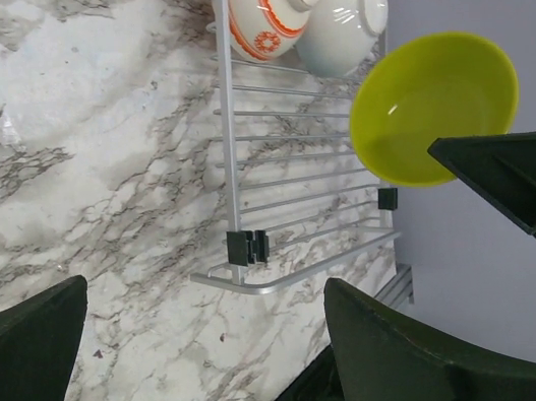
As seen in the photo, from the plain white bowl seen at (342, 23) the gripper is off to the left.
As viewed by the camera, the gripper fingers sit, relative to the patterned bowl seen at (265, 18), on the left.
